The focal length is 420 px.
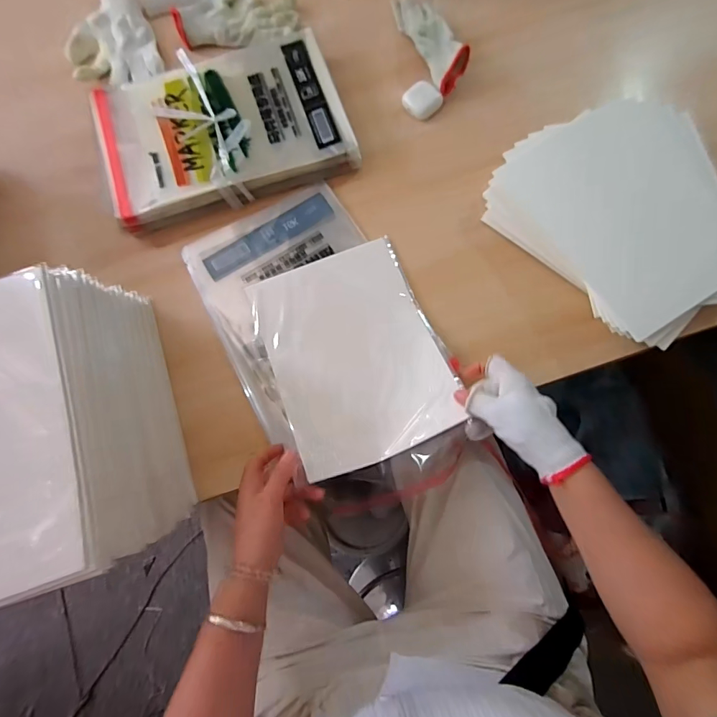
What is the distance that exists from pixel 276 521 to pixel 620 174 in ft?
1.714

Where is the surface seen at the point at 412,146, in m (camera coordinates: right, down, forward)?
(0.078, -0.304, 0.596)

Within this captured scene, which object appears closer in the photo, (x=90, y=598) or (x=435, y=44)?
(x=435, y=44)

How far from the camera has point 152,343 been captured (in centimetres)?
52.2

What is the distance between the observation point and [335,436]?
47.3 centimetres

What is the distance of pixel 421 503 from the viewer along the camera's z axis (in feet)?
1.912

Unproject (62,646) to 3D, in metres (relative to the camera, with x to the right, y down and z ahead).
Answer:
(-0.851, 0.828, 1.195)

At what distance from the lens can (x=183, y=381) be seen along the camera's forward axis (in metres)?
0.525

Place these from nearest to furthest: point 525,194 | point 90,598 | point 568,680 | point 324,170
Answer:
point 568,680, point 525,194, point 324,170, point 90,598

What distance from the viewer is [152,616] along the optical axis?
46.03 inches

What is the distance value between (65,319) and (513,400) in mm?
431

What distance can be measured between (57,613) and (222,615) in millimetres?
1218

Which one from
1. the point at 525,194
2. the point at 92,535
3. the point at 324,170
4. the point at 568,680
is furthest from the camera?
the point at 324,170

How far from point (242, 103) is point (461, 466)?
0.578 meters

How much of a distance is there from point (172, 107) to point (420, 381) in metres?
0.509

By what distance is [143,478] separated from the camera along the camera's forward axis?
0.413 m

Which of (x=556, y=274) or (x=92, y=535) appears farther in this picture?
(x=556, y=274)

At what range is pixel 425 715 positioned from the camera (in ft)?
1.003

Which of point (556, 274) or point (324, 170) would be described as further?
point (324, 170)

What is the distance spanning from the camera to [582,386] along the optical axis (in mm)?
928

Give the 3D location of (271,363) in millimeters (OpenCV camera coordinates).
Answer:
(-107, 7, 512)

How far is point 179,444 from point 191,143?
1.307 ft

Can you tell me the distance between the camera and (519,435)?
0.400 metres
